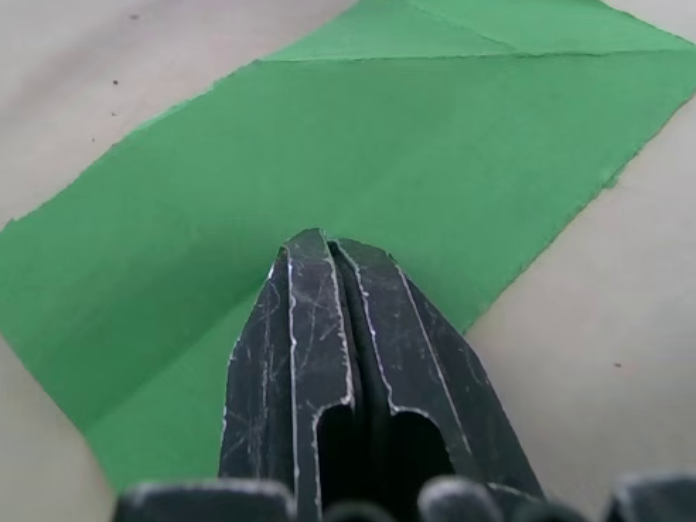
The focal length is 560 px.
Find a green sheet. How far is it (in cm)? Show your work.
Pixel: (439, 128)
Edges: (53, 400), (615, 11)
Apparent size = sqrt((615 - 53)**2 + (400 - 11)**2) = 683 px
Actual size ~ 15.2 cm
Depth = focal length * actual size / apparent size = 560 * 15.2 / 683 = 12.5 cm
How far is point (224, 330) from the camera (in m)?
0.100
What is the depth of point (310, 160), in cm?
11.9
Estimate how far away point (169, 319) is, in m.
0.102
